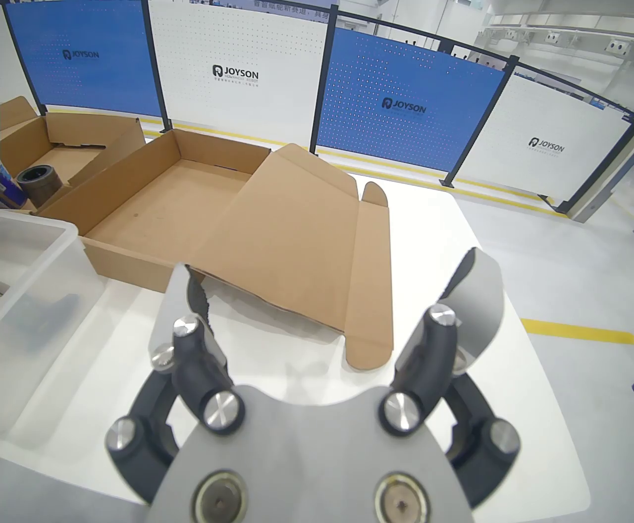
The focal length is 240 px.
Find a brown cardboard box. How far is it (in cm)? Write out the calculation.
Position in the image: (280, 226)
Endpoints: (99, 173), (390, 280)
Size in pixels = √((390 - 99)² + (280 - 173)²) = 310 px
Physical size ≈ 48.4 cm
Depth = focal length · physical size / size in pixels = 240 · 48.4 / 310 = 37.5 cm
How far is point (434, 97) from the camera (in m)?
1.981
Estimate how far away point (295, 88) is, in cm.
203.9
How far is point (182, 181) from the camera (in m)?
0.460
